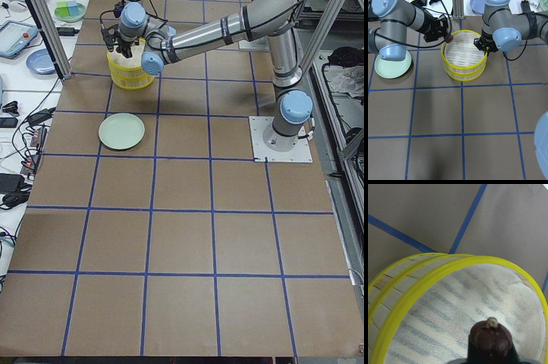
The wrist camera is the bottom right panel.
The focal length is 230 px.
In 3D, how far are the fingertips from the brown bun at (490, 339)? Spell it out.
Three centimetres
